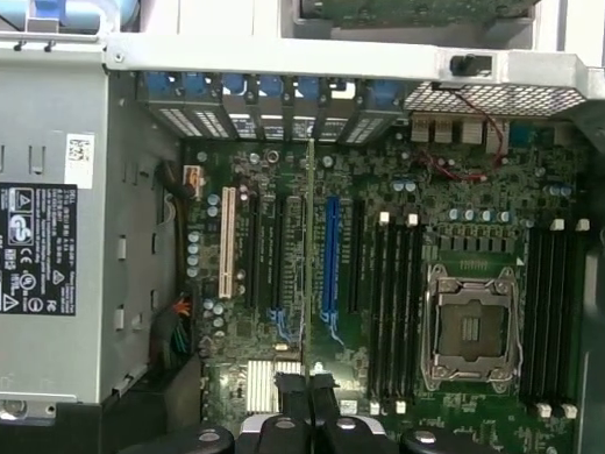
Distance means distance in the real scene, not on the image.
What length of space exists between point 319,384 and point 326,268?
21.8 cm

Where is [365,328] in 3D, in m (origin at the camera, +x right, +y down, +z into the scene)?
(0.051, 0.082, 0.369)

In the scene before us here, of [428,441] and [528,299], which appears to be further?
[528,299]

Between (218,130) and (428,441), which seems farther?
(218,130)

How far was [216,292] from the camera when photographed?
36.2cm

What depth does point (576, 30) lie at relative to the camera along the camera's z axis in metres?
0.396

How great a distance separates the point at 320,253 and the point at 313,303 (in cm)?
4.1

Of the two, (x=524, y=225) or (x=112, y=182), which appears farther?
(x=524, y=225)

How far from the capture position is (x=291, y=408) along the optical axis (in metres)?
0.121

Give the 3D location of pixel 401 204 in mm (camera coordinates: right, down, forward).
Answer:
(79, -18, 370)

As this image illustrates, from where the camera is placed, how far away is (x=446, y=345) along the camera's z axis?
0.368m

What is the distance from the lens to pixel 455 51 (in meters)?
0.220

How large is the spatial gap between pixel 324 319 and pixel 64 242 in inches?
7.93

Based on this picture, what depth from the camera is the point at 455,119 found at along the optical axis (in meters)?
0.347

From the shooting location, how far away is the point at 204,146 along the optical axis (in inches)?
14.38

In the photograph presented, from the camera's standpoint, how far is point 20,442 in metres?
0.214

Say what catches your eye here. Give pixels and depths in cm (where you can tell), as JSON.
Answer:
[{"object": "ram", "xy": [310, 247]}, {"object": "empty processor socket", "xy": [476, 328], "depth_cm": 37.0}]

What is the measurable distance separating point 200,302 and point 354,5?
0.806 ft
